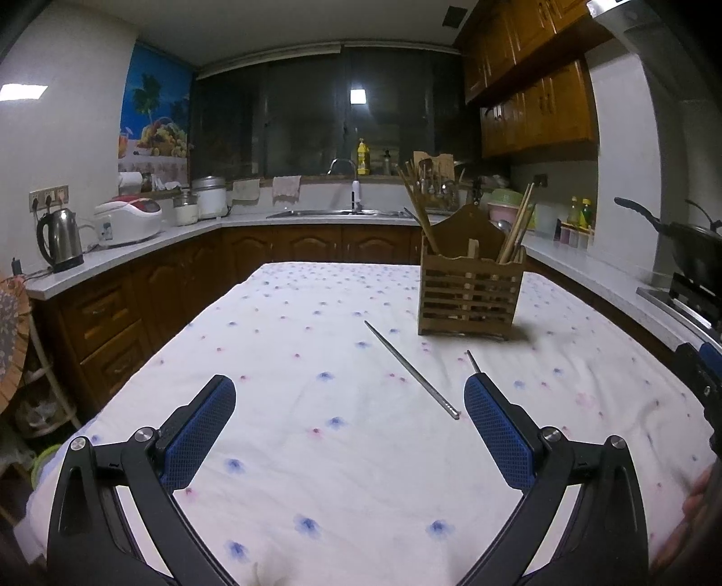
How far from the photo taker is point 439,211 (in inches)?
65.84

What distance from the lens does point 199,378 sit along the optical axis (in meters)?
0.274

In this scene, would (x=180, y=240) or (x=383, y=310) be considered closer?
(x=383, y=310)

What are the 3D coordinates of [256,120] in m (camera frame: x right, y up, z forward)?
(-0.741, 1.432, 1.848)

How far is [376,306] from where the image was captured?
1.557 ft

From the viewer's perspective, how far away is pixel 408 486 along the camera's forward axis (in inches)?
6.54

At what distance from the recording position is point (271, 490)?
16.0cm

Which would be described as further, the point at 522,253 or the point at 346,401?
the point at 522,253

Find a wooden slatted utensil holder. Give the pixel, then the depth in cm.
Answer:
(469, 290), 34.7 cm

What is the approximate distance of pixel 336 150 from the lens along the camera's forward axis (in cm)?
189.9

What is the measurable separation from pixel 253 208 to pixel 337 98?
109.5 centimetres

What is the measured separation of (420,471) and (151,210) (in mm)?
1303

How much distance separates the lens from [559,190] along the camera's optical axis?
3.898 ft

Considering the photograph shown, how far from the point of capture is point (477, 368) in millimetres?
298

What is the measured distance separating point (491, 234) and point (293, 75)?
7.440ft

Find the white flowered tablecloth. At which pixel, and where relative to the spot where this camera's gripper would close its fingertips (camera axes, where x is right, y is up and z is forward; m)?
(316,451), offset (-0.025, -0.090, 0.069)

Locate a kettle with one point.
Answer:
[61,240]

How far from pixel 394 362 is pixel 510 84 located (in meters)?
1.684

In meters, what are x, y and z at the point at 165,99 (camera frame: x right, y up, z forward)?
(-1.411, 1.525, 1.390)

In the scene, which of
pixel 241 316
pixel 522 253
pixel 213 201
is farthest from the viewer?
pixel 213 201
